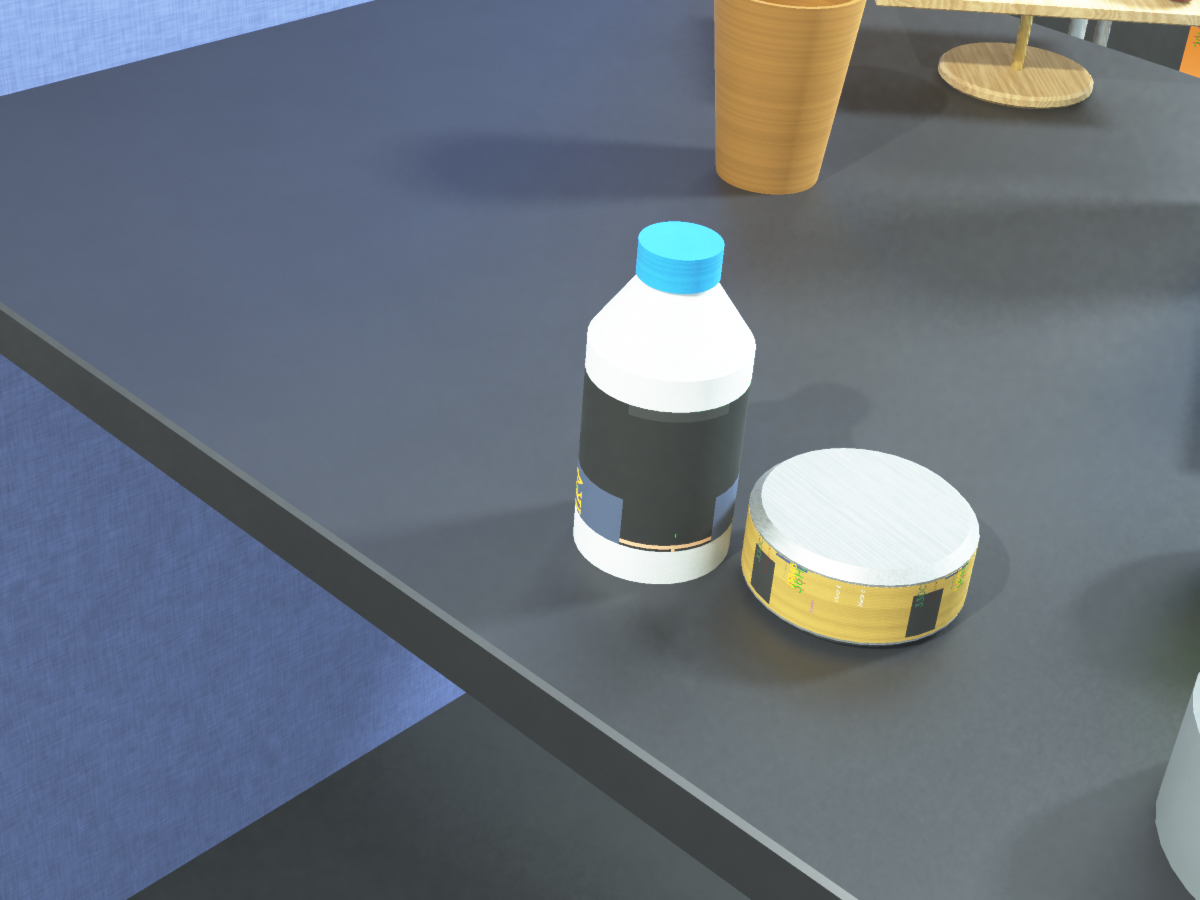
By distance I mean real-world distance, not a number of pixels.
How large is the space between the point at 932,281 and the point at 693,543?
0.290m

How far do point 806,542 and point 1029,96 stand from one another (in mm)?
553

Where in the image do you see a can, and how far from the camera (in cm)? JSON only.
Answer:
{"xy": [859, 546], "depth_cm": 61.9}

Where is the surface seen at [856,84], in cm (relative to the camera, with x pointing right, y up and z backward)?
(16.1, 23.0, -109.2)

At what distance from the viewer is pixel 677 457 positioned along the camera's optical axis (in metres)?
0.619

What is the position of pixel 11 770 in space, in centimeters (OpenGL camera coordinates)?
(-41.3, -22.5, -121.9)

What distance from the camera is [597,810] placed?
148.4cm

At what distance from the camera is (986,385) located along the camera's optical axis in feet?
2.589

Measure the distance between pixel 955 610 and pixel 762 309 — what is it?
0.797 ft

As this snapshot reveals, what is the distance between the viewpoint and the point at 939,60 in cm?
112.0

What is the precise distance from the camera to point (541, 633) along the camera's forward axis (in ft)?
2.039

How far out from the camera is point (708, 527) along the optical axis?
0.643 metres

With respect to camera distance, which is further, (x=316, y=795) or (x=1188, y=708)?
(x=316, y=795)

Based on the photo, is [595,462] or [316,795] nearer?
[595,462]

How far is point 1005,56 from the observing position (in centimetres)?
112.9

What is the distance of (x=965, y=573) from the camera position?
0.627 metres

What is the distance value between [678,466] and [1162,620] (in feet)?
0.638

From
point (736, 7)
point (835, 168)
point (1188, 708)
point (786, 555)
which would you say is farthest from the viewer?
point (835, 168)
